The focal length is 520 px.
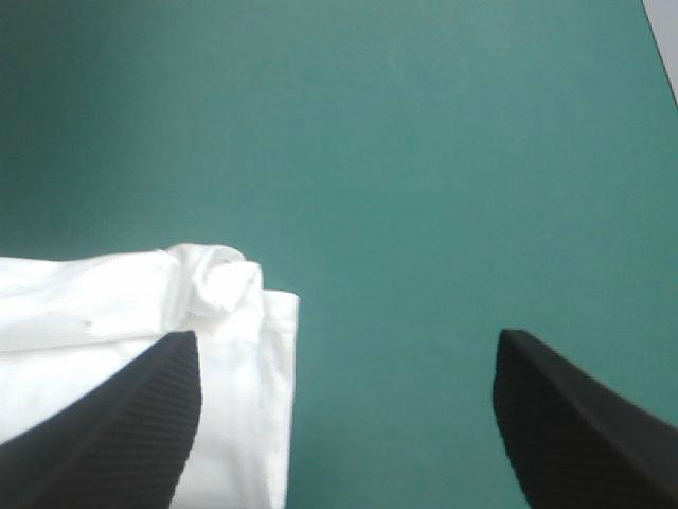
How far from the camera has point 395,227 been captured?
338mm

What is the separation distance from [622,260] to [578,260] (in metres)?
0.03

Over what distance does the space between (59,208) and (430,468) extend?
0.25m

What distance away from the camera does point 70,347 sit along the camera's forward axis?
0.26 metres

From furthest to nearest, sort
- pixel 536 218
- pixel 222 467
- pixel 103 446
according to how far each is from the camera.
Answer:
pixel 536 218 → pixel 222 467 → pixel 103 446

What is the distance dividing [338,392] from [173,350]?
0.652 ft

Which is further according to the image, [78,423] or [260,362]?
[260,362]

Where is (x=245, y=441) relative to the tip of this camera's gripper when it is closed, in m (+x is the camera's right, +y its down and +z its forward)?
(-0.048, 0.075, 0.145)

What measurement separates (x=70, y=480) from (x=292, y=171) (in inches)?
10.95

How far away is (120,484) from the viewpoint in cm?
8.3

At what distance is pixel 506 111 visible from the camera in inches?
15.55

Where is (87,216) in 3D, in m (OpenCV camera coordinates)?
(-0.142, -0.007, 0.298)

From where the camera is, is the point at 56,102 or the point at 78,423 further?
the point at 56,102

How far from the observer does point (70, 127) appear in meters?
0.32

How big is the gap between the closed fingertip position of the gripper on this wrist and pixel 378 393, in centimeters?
18.5

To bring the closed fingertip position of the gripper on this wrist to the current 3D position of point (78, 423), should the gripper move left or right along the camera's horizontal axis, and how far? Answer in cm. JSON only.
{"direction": "left", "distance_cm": 4.1}

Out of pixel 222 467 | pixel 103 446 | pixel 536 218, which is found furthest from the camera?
pixel 536 218

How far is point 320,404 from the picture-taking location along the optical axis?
0.941ft

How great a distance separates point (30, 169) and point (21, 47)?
0.09 metres

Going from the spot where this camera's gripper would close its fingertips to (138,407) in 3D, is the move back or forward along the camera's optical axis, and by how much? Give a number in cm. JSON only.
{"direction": "back", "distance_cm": 3.2}

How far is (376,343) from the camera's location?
306 mm

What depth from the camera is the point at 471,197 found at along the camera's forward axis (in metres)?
0.36

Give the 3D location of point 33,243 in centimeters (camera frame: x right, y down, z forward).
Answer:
(-16.5, 0.7, 28.6)

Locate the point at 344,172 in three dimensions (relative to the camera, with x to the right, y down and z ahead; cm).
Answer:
(0.5, -3.8, 34.5)

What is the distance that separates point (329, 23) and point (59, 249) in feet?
0.80

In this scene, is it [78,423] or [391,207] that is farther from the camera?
[391,207]

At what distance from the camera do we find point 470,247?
0.34m
